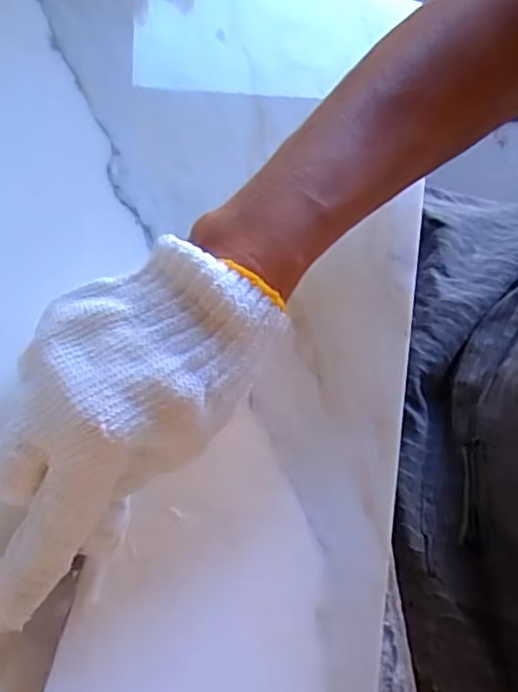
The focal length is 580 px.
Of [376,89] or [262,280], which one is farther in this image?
[376,89]

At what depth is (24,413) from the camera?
0.677 feet

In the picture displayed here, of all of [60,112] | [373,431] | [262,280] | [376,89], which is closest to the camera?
[262,280]

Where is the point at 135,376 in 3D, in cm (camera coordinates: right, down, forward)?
(-4.4, 1.0, 20.1)

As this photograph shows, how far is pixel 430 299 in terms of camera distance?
1.358 feet

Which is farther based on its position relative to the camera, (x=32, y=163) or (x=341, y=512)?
(x=32, y=163)

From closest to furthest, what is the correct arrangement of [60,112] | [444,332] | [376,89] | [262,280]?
1. [262,280]
2. [376,89]
3. [60,112]
4. [444,332]

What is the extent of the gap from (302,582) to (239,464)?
0.054 metres

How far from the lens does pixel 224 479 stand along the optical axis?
26.0 cm

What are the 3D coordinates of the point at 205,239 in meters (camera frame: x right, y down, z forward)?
(-0.022, -0.043, 0.231)

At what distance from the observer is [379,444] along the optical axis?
0.287 meters

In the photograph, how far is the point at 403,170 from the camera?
258 mm

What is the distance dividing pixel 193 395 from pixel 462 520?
227mm

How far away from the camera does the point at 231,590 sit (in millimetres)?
249

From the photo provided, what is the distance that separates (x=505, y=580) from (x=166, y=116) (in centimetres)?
32.6

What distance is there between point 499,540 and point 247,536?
6.74 inches

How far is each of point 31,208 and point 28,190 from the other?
0.013 meters

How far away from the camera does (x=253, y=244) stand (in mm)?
225

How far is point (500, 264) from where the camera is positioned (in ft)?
1.374

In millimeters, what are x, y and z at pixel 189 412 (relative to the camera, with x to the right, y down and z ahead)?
(-25, 23, 208)

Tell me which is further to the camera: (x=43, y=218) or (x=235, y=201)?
(x=43, y=218)

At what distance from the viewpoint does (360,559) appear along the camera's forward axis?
10.38 inches

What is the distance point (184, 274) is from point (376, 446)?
5.16 inches
